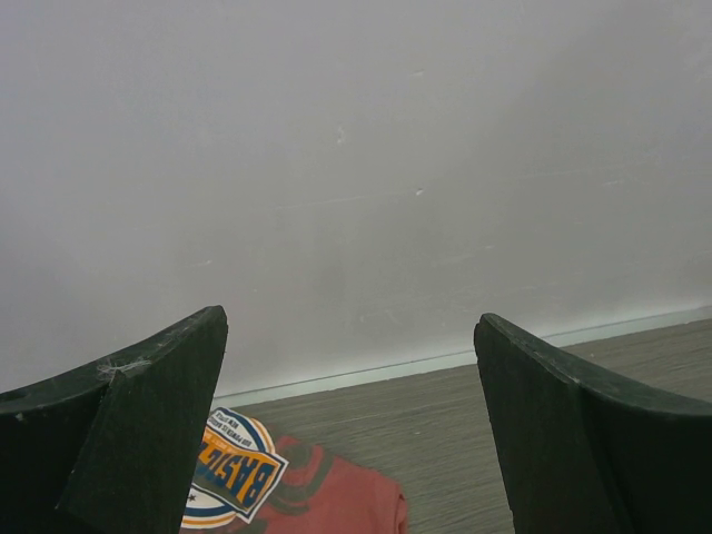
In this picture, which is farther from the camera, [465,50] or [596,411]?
[465,50]

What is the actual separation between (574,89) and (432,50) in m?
0.129

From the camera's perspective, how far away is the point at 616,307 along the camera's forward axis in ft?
1.829

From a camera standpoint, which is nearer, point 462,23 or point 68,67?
point 68,67

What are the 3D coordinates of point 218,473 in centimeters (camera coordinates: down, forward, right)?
(19.4, 41.2, -13.1)

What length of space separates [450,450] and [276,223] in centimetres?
28.7

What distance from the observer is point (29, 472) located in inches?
2.37

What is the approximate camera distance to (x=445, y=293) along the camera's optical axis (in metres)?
0.473

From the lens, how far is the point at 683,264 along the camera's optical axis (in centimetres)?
52.6

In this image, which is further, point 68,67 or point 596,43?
point 596,43

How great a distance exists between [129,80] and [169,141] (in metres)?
0.046

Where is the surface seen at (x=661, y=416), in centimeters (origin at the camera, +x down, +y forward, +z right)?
(2.1, 6.2, 4.4)

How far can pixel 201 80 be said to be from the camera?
28.9 cm

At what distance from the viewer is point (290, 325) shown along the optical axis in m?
0.457

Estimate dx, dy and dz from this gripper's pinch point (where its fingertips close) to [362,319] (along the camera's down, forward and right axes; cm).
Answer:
(3.8, 32.4, 0.9)

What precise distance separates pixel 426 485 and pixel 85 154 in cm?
40.6

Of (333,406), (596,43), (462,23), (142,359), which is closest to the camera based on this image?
(142,359)

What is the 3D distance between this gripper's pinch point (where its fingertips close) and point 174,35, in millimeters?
231

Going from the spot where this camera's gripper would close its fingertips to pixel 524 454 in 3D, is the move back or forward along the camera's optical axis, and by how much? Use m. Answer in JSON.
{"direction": "back", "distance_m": 0.043}

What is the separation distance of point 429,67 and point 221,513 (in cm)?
41.4

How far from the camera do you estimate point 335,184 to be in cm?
36.0

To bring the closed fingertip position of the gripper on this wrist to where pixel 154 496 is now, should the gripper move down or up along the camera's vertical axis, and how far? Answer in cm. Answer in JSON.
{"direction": "down", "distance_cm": 3.4}

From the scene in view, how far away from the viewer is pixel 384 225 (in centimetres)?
39.8

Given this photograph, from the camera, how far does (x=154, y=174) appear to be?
32.3cm

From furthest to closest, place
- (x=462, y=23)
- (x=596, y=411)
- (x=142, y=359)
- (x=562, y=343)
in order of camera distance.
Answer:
1. (x=562, y=343)
2. (x=462, y=23)
3. (x=142, y=359)
4. (x=596, y=411)

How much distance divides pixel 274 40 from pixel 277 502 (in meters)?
0.379

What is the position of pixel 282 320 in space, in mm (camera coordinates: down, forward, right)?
(54, 450, -77)
